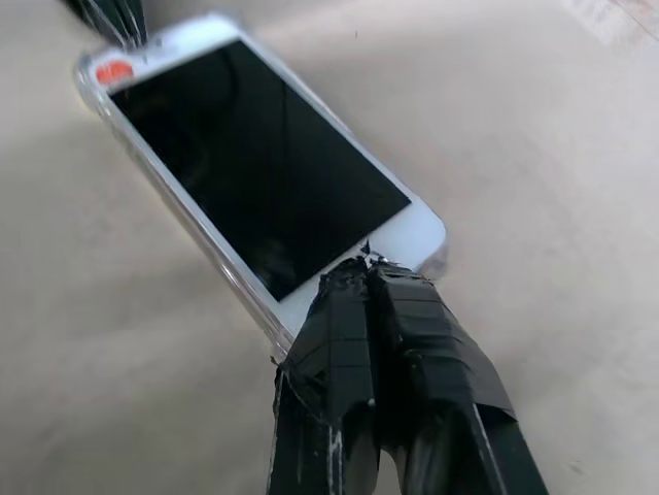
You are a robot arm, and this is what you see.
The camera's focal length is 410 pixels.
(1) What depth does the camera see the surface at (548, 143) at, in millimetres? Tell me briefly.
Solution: It's 140mm away.
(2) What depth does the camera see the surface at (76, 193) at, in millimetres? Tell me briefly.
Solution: It's 112mm away.
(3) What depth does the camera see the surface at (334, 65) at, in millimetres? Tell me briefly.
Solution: It's 141mm away.
